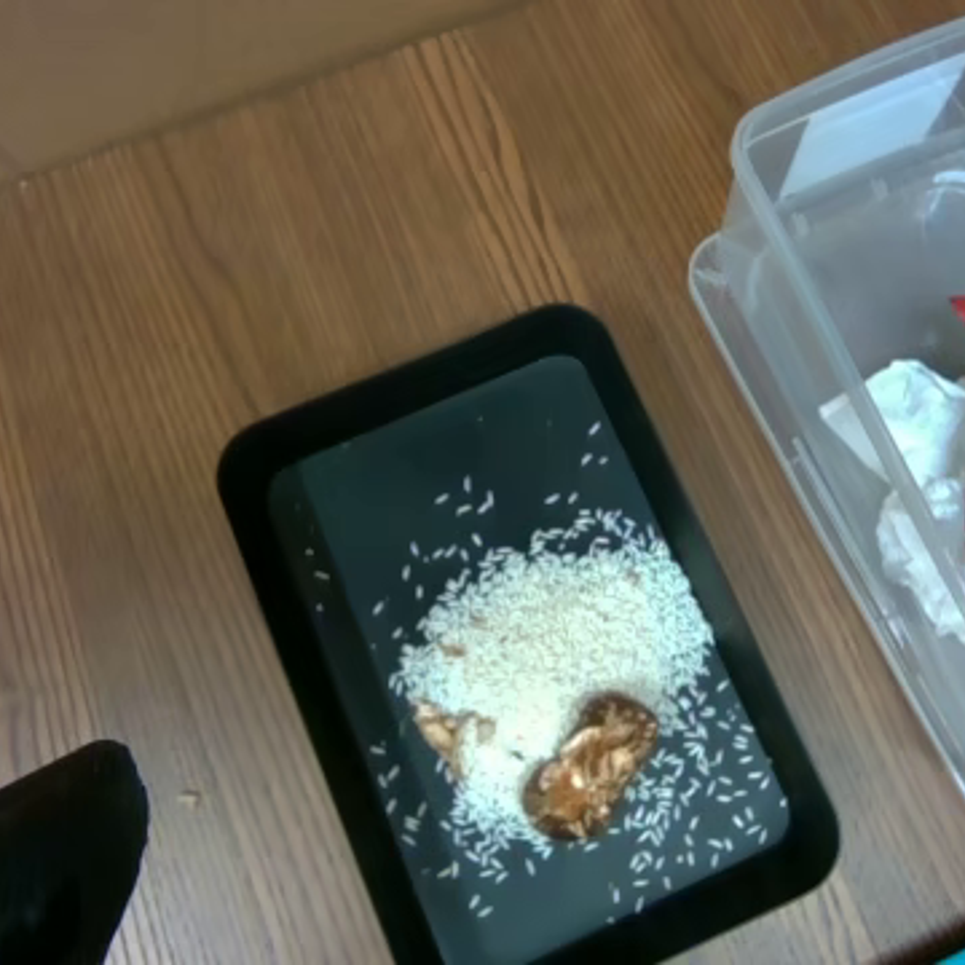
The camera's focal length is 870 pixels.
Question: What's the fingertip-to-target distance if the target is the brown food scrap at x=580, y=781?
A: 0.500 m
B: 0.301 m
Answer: B

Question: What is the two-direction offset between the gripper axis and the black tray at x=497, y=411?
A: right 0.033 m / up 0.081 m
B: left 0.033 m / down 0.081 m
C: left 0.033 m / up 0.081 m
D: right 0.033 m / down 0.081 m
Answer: B

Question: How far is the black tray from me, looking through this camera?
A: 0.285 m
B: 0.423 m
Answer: B

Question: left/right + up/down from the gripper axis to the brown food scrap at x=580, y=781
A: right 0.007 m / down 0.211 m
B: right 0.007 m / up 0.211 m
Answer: A

